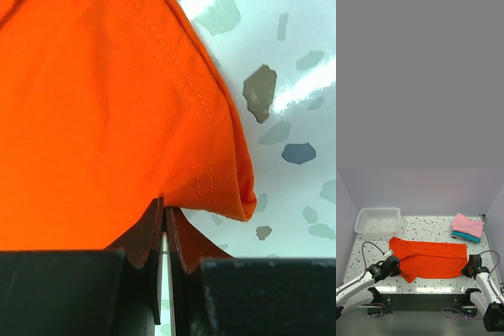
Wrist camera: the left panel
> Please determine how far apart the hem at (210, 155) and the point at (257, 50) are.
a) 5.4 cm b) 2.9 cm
a
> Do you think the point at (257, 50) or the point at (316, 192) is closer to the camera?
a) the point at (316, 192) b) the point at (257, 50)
b
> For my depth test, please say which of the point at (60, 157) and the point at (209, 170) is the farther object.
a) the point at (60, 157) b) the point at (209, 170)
a
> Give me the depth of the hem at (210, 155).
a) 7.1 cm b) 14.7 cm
b
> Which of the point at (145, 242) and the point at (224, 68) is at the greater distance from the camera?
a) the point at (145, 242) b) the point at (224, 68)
b
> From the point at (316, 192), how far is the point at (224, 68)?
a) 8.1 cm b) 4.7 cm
a
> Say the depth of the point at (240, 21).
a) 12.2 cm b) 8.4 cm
a
